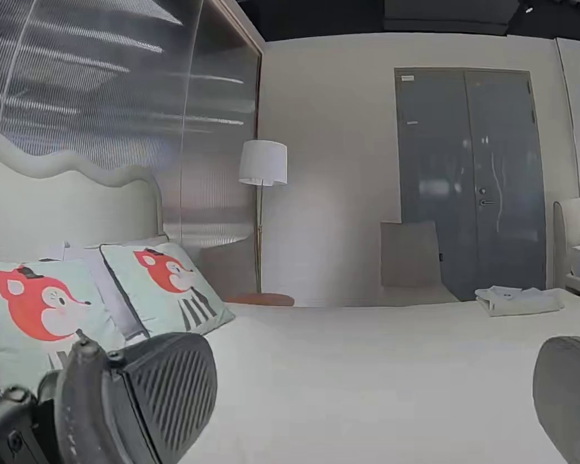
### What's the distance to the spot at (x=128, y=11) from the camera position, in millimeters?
That's 1296 millimeters.

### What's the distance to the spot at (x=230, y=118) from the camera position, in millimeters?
That's 2572 millimeters.

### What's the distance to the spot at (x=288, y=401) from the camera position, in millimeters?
That's 653 millimeters.

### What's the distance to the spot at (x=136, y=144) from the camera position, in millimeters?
That's 1529 millimeters.

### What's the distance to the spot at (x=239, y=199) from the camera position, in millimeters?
That's 2738 millimeters.

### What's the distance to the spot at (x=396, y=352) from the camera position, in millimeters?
That's 842 millimeters.

